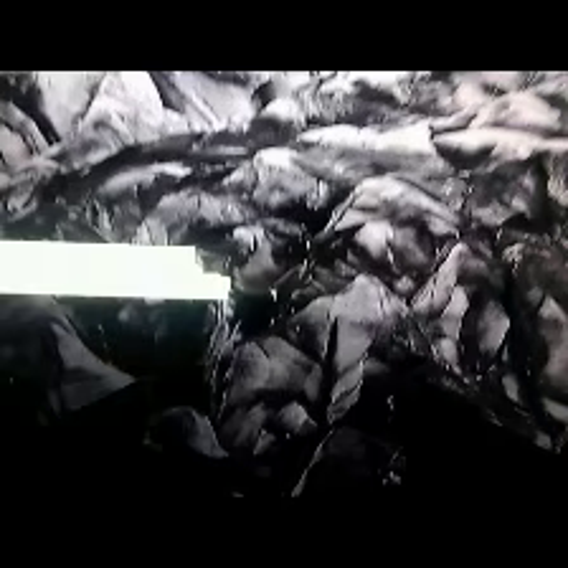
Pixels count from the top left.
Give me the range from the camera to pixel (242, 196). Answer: From where the picture was taken, pixel (242, 196) is about 0.372 metres away.
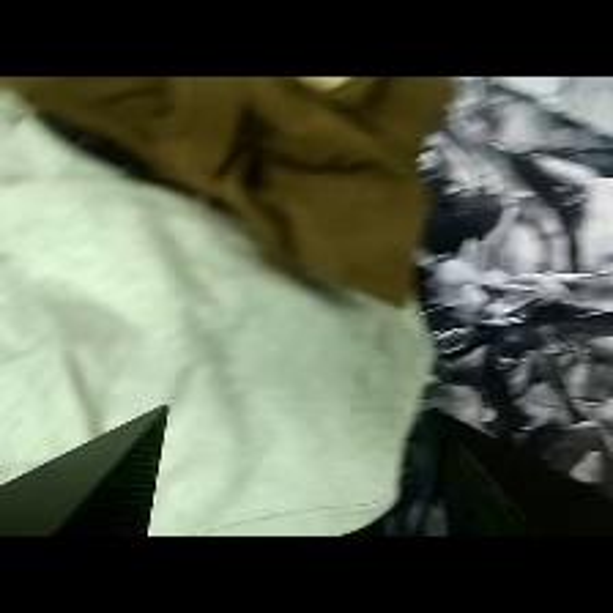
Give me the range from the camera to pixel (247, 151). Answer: From where the picture was taken, pixel (247, 151) is about 0.350 metres away.
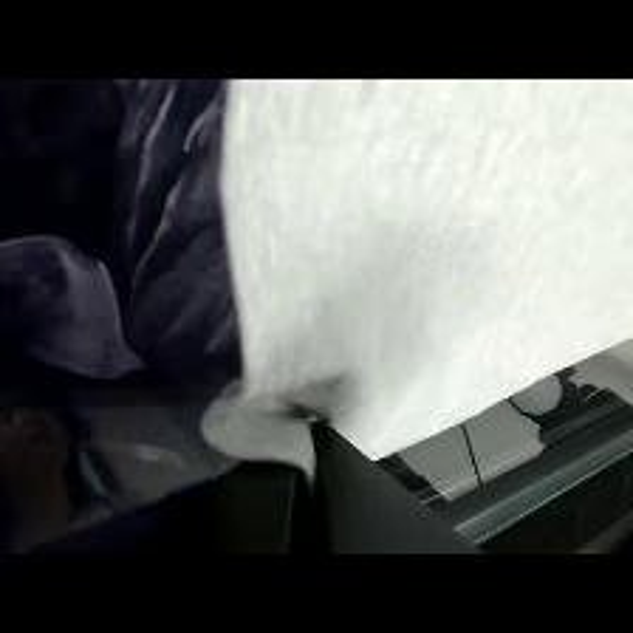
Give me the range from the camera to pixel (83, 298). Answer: From where the picture was taken, pixel (83, 298) is about 0.140 metres away.
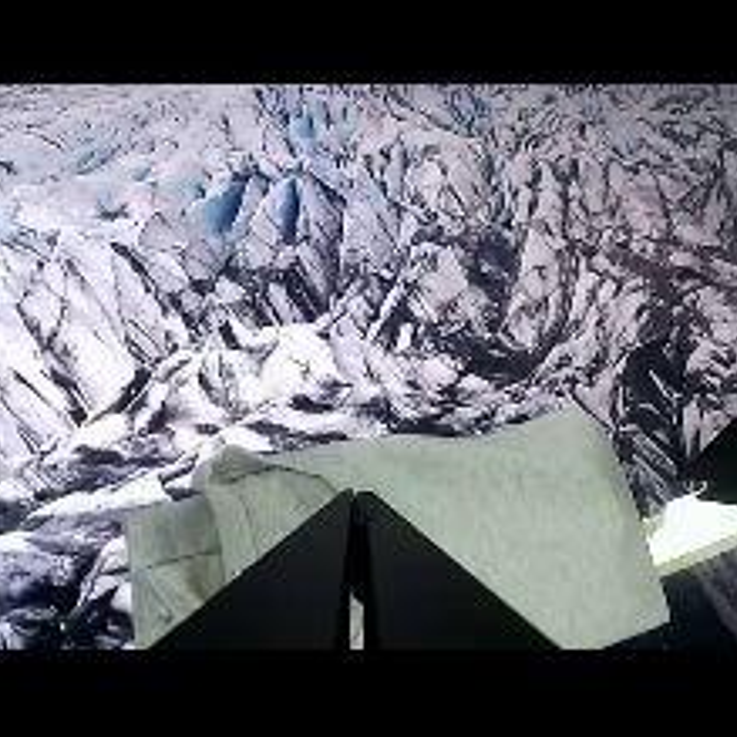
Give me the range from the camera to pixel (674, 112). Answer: From where the picture was taken, pixel (674, 112) is about 0.798 metres away.
